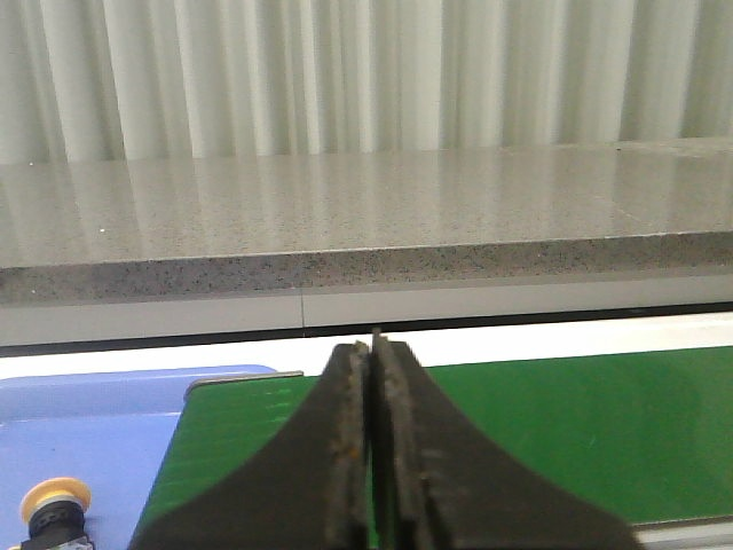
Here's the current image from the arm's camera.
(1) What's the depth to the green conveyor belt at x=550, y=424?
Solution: I'd say 13.2in.
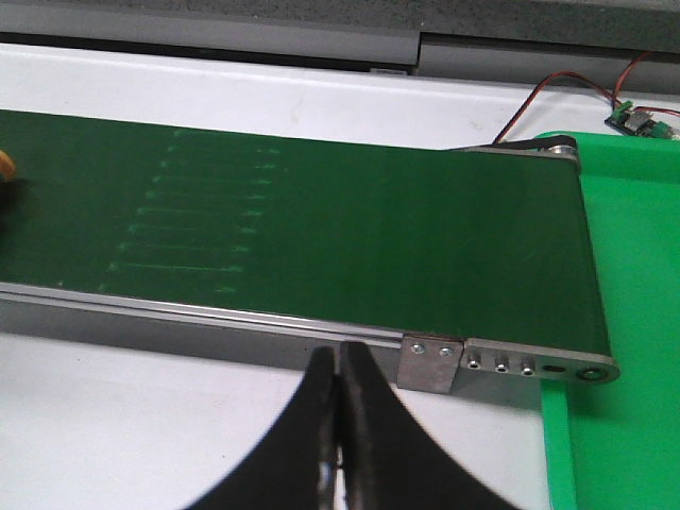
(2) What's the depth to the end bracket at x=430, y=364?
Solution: I'd say 11.9in.
